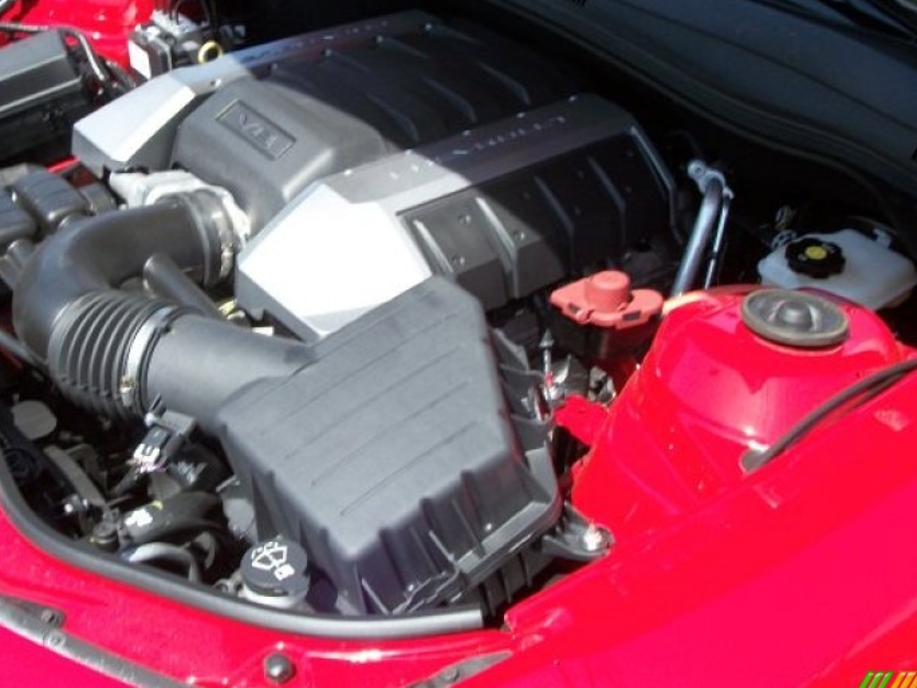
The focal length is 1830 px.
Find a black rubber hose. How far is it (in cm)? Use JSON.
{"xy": [138, 325], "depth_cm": 203.1}
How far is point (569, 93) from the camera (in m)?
2.366
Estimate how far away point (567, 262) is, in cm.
219.6
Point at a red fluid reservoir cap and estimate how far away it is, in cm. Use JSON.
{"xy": [607, 301], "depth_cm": 210.9}
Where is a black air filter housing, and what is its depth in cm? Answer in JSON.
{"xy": [396, 456], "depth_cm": 178.7}
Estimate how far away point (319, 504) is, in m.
1.762
